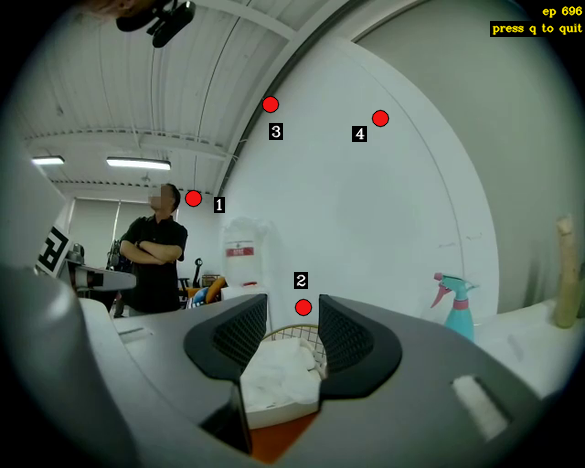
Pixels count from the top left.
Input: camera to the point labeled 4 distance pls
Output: 35.9 cm
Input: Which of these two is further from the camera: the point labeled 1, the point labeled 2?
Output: the point labeled 1
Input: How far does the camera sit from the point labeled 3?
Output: 125.1 cm
